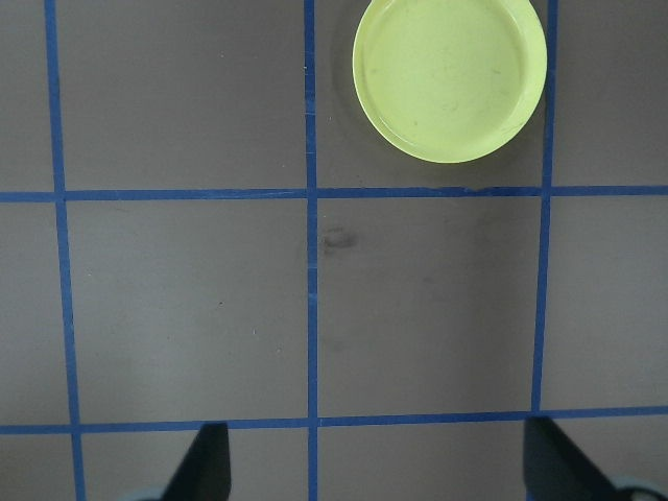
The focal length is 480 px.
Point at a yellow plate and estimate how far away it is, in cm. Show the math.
Location: (449, 72)
Endpoints: (355, 81), (544, 81)
Span in the image = 544 - 355 = 189 px
Physical span: about 18.2 cm
Depth = focal length * physical span / span in the image = 480 * 18.2 / 189 = 46.2 cm
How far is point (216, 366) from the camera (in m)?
0.499
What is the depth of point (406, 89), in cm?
46.9
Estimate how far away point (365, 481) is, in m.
0.523
